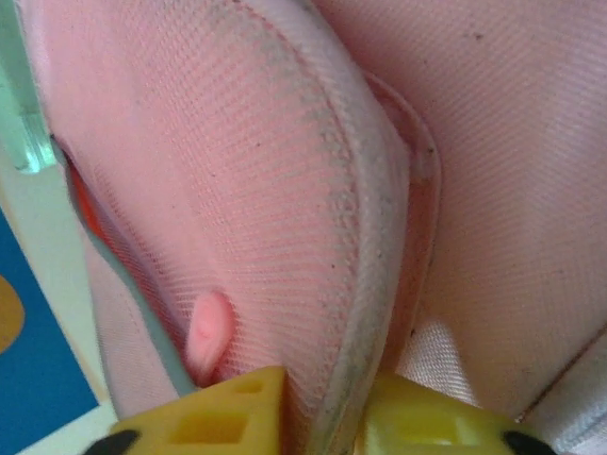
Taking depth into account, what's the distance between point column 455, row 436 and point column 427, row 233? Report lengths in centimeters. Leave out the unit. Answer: 4.1
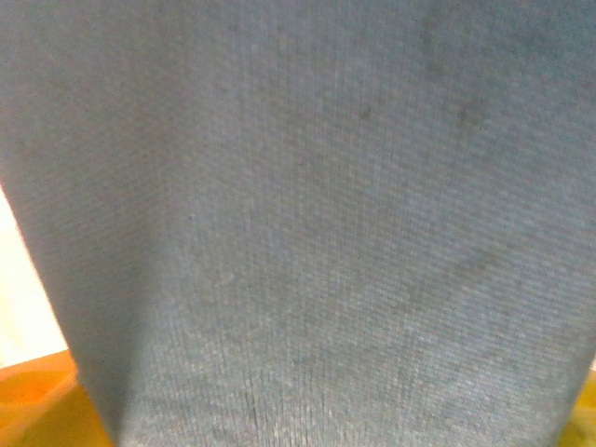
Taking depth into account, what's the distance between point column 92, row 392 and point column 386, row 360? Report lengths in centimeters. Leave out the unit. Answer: 5.5
